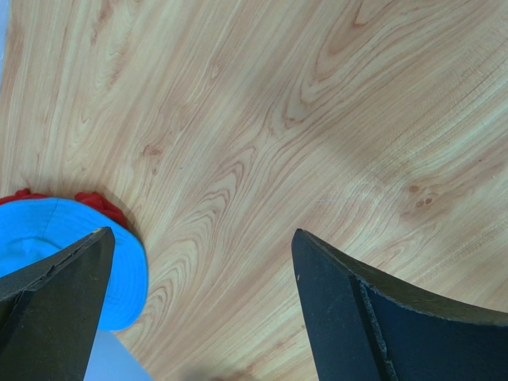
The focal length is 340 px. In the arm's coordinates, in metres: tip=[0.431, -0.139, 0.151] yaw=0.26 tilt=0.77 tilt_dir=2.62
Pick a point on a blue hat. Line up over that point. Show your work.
Blue hat: pixel (36, 226)
Going straight down, the gripper lands at: (308, 166)
Error right in the picture ≈ -0.274 m
Error up in the picture ≈ -0.100 m
Picture right, in the arm's axes = (cos(yaw), sin(yaw)) = (cos(0.26), sin(0.26)) = (0.966, 0.257)
Picture up, in the arm's axes = (-sin(yaw), cos(yaw)) = (-0.257, 0.966)
Move = error right · picture right + error up · picture up = -0.274 · (0.966, 0.257) + (-0.100) · (-0.257, 0.966) = (-0.239, -0.167) m
Target = tip + move = (0.431, -0.139) + (-0.239, -0.167) = (0.192, -0.306) m
Distance to move = √((-0.239)² + (-0.167)²) = 0.292 m
Already lined up (within 0.02 m)? 0.292 ≥ 0.02, so no
